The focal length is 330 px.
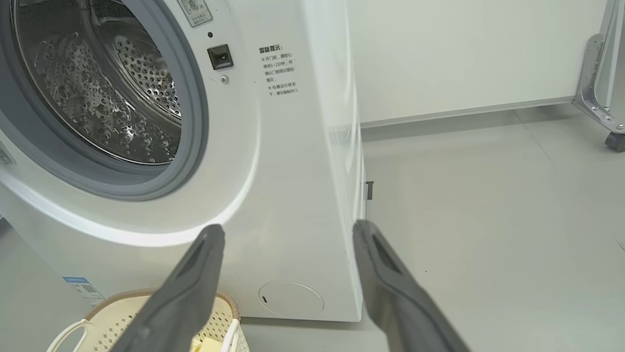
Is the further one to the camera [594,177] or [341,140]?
[594,177]

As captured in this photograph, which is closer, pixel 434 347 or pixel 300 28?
pixel 434 347

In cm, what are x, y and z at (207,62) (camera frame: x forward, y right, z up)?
(33.3, -10.9, 11.8)

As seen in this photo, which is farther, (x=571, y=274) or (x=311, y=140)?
(x=571, y=274)

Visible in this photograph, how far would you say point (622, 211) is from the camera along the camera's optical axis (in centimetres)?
65.9

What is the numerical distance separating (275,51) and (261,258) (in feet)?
0.960

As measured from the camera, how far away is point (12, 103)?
16.56 inches

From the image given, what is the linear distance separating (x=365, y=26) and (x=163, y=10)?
2.061ft

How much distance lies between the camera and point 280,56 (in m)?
0.302

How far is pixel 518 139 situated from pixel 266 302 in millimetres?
809

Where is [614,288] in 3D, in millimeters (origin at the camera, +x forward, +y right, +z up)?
(537, 494, -183)

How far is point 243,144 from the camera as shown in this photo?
382mm

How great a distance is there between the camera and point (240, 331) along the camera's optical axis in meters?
0.447

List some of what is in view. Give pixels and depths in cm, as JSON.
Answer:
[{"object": "basket", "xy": [107, 328], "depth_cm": 52.9}, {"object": "castor leg", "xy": [596, 110], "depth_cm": 85.1}]

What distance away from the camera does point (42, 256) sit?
1.870ft

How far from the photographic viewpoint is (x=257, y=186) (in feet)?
1.287

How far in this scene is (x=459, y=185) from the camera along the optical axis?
0.816 metres

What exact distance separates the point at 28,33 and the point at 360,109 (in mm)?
761
